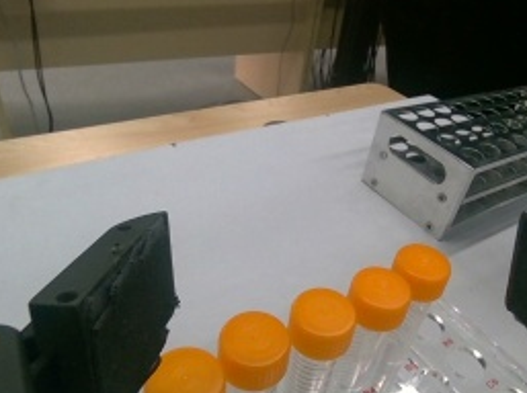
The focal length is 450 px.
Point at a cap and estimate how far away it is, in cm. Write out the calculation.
Pixel: (322, 324)
Edges: (322, 289), (322, 359)
Apparent size = 359 - 289 = 70 px
True size ≈ 2.2 cm
Distance = focal length · true size / apparent size = 450 · 2.2 / 70 = 14.1 cm
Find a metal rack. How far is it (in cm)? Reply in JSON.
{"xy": [484, 152], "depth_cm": 35.5}
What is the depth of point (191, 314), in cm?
28.1
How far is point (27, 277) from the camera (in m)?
0.28
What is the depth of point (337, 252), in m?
0.35
